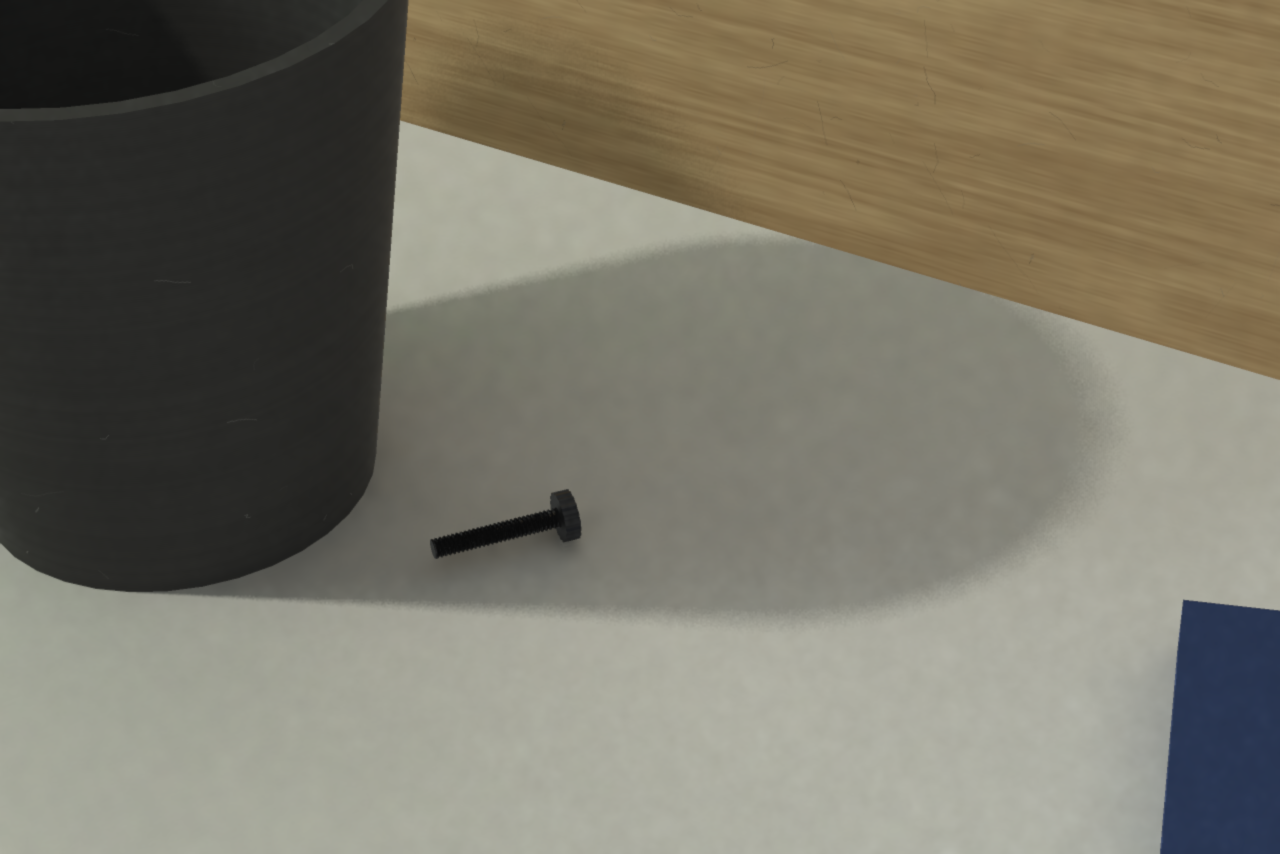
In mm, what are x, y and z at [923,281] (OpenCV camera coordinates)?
(45, -23, 413)

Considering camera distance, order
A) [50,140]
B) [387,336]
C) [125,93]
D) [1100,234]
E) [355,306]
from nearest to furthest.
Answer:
1. [50,140]
2. [355,306]
3. [125,93]
4. [387,336]
5. [1100,234]

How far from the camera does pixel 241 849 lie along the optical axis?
0.314 metres

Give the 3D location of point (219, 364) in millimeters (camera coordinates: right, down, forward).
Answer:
(-54, -8, 330)

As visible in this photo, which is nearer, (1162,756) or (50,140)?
(50,140)

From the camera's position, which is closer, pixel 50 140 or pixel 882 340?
pixel 50 140

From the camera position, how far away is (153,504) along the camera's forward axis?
34.3 cm

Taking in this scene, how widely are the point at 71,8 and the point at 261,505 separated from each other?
0.080m

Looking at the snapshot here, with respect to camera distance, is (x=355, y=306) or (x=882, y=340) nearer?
(x=355, y=306)

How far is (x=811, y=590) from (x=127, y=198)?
107 millimetres

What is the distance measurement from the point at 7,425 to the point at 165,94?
5.9 centimetres

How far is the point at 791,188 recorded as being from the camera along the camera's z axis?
0.750m

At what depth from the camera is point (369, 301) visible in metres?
0.349

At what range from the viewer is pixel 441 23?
2.601 ft

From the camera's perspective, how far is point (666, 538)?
0.361 meters

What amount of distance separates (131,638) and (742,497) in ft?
0.288

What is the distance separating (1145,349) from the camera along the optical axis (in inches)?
15.55

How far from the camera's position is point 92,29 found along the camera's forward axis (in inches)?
14.68

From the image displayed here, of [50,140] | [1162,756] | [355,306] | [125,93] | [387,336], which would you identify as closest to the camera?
[50,140]

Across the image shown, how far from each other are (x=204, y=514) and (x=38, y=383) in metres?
0.031

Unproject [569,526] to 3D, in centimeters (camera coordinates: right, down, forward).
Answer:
(-1.0, 1.4, 35.7)

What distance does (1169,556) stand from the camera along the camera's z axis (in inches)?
13.94

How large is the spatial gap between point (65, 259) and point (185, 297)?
16 millimetres
